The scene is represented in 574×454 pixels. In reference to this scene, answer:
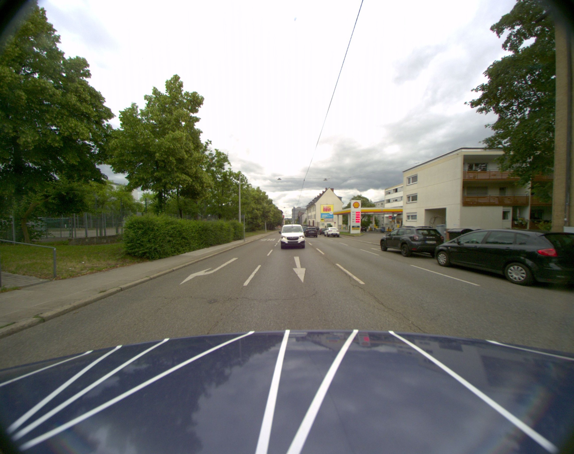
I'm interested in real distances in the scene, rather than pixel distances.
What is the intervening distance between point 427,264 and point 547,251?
4.44 meters

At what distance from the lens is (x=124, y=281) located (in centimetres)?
641

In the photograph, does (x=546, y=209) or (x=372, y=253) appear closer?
(x=372, y=253)

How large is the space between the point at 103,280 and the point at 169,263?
282cm

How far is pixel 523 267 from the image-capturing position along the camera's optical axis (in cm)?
539

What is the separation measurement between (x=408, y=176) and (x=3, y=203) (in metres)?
39.5

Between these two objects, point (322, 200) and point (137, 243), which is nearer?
point (137, 243)

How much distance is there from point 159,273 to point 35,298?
115 inches

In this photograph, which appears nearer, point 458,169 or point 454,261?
point 454,261

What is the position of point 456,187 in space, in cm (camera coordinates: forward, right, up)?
(2201, 1836, 451)

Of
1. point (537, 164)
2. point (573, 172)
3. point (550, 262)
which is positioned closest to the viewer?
point (550, 262)

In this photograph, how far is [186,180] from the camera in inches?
548

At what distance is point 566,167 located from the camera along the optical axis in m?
7.53

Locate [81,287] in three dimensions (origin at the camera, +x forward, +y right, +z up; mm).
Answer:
(5691, -5829, -1630)

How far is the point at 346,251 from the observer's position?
14205 mm

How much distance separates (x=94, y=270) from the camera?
7244 millimetres

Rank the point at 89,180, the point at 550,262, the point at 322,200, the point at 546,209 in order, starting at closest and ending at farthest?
the point at 550,262, the point at 89,180, the point at 546,209, the point at 322,200

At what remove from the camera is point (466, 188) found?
22.8m

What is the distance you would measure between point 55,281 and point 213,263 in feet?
16.5

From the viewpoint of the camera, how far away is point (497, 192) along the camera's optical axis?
22924mm

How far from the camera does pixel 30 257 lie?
25.0ft

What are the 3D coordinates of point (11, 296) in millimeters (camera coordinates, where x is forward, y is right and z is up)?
(4764, -6546, -1594)

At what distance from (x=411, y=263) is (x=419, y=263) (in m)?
0.35
